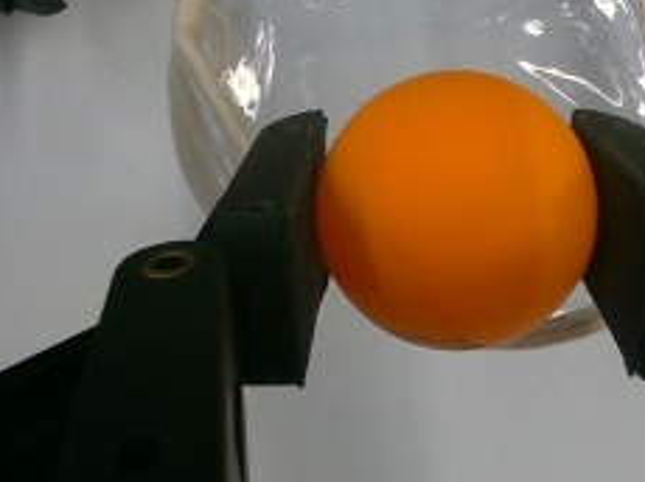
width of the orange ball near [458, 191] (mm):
41
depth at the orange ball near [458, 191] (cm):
8
